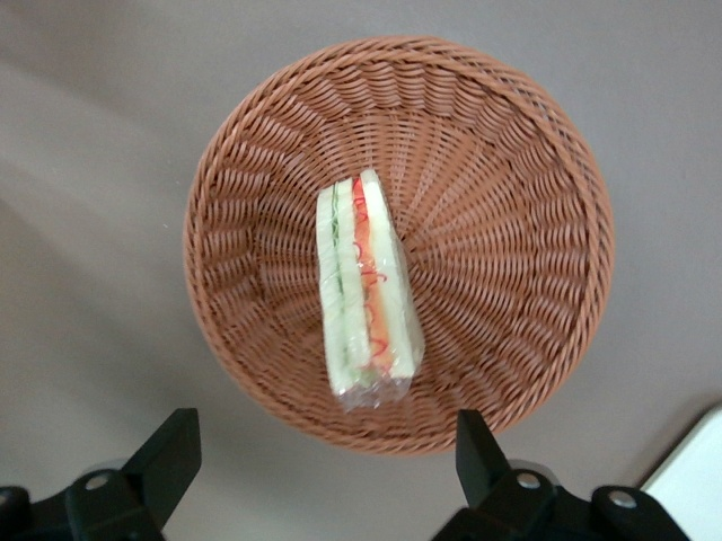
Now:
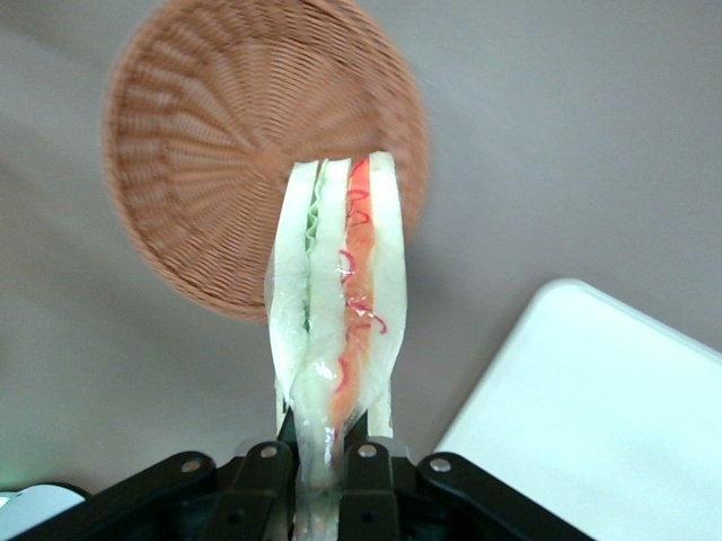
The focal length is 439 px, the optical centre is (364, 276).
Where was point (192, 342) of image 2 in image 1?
[271, 450]
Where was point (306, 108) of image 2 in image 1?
[435, 194]
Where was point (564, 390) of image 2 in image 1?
out of view
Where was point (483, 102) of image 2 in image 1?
[655, 191]
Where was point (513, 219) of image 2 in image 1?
[678, 326]
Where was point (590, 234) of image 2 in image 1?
out of view
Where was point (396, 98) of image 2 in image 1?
[570, 198]
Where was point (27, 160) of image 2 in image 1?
[77, 241]
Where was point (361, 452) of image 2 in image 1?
on the gripper
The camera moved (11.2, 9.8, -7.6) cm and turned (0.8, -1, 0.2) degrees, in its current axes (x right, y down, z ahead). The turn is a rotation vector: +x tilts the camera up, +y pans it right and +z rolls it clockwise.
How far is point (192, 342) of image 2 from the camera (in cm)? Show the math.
Match in image 1: (271, 450)
Lens distortion: small
Without the rotation = (271, 450) rotated by (-0.8, 1, -0.2) degrees = (279, 457)
Parallax in y = 457 - 342 = 115 px
Pixels from centre = 457 - 276 = 181 px
Depth = (focal length · move down - pixels from centre · move ahead) / parallax = (439 · 9.8 - 181 · (-7.6)) / 115 = (4302.2 - (-1375.6)) / 115 = 5677.8 / 115 = 49.4 cm
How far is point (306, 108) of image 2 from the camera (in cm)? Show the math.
Match in image 1: (435, 194)
Lens distortion: small
Without the rotation = (435, 194) rotated by (-0.8, 1, -0.2) degrees = (442, 200)
Parallax in x = 442 - 306 = 136 px
Pixels from centre = 442 - 364 = 78 px
Depth = (focal length · move right - pixels from centre · move ahead) / parallax = (439 · 11.2 - 78 · (-7.6)) / 136 = (4916.8 - (-592.8)) / 136 = 5509.6 / 136 = 40.5 cm
